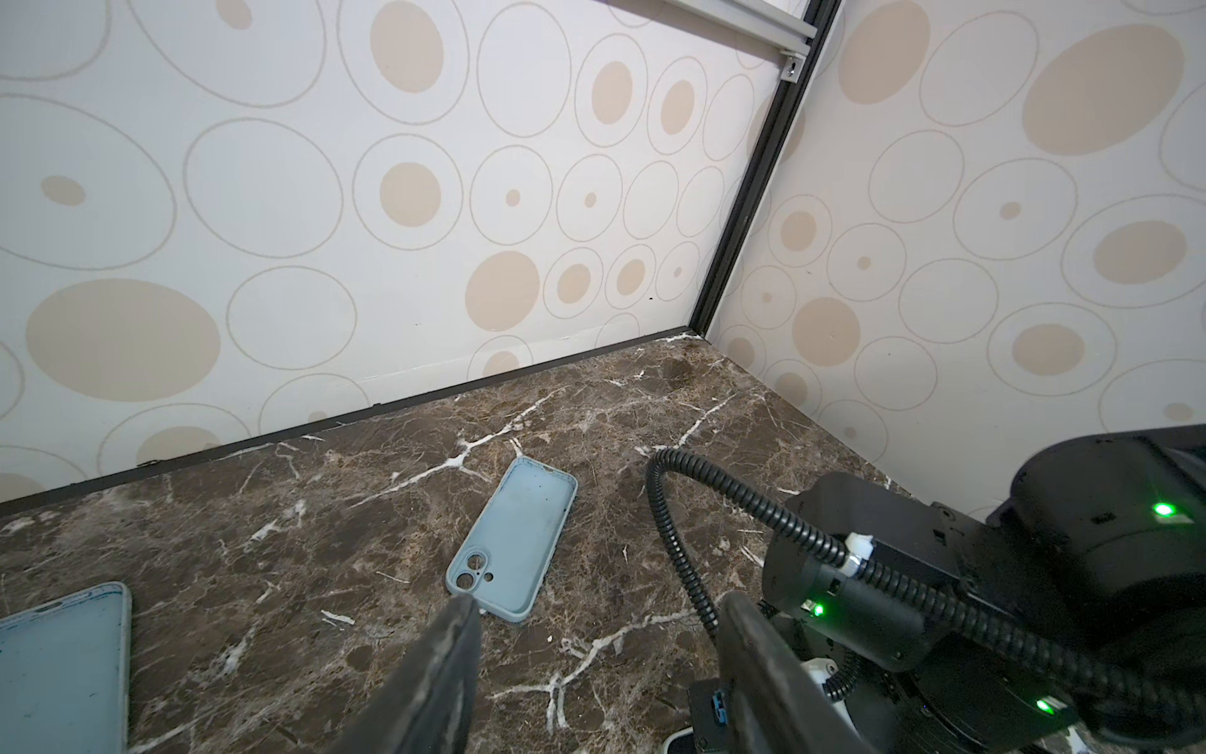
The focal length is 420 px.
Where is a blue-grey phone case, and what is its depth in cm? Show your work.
Position in the image: (500, 563)
Edges: (478, 517), (552, 554)
Size in the image = √((552 - 478)² + (554 - 517)²) = 83 px
Actual size ≈ 7.6 cm
Distance from the camera = focal length × actual size / size in the image = 420 × 7.6 / 83 = 38.5 cm
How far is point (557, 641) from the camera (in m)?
0.33
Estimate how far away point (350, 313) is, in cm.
43.8
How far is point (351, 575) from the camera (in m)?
0.34
